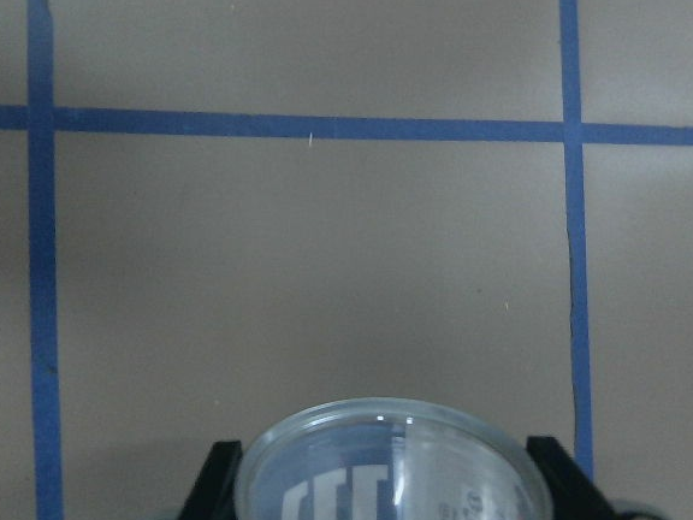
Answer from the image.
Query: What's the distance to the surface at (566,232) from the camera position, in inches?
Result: 10.8 in
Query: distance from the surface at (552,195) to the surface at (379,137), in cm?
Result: 9.0 cm
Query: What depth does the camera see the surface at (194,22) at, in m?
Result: 0.238 m
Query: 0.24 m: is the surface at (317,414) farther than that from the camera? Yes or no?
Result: no
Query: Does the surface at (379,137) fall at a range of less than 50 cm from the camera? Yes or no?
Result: yes
